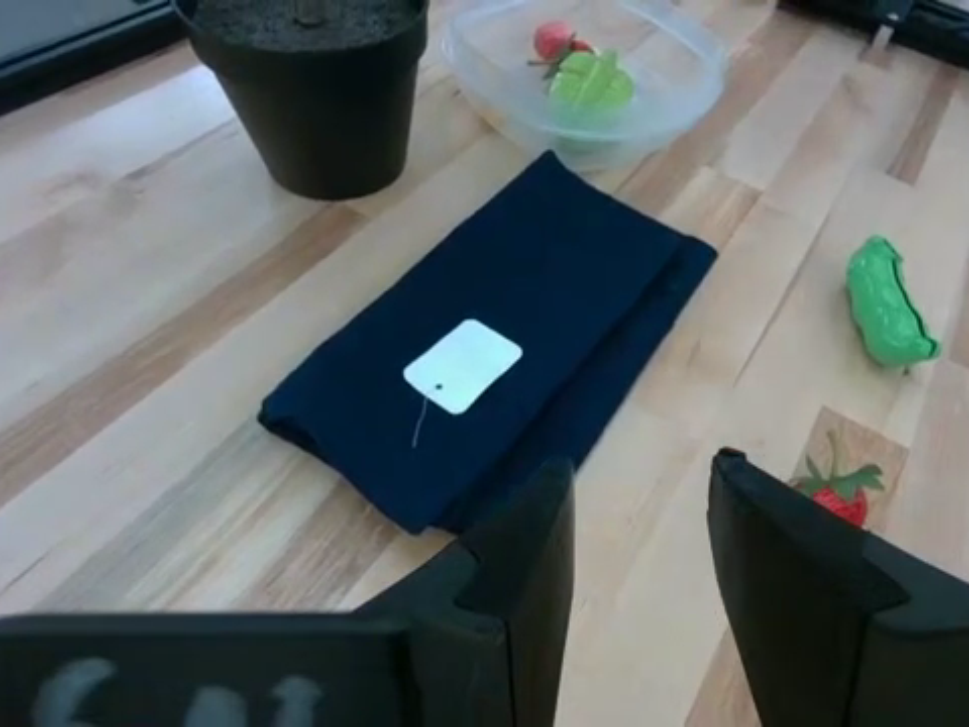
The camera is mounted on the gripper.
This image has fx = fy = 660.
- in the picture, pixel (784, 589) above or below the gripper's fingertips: Below
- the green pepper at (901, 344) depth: 12.9 inches
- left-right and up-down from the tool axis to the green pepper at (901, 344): Right by 6.0 inches and down by 1.7 inches
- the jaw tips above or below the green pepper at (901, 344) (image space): Below
